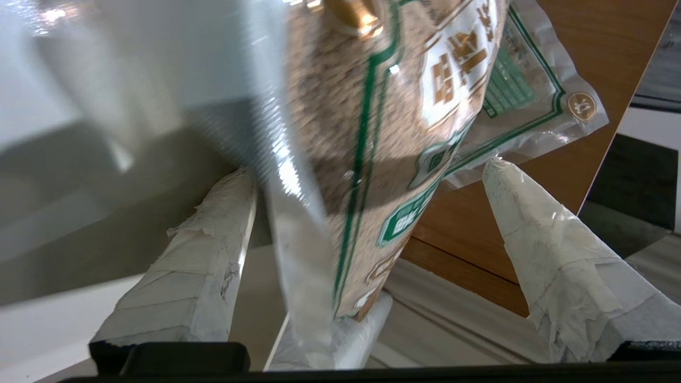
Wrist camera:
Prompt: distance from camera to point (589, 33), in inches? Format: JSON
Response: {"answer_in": 9.1}

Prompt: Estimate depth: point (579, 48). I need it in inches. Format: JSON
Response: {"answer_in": 9.2}

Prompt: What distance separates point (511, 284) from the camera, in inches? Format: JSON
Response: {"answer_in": 9.7}

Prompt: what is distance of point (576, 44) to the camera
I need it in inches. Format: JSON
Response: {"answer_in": 9.2}

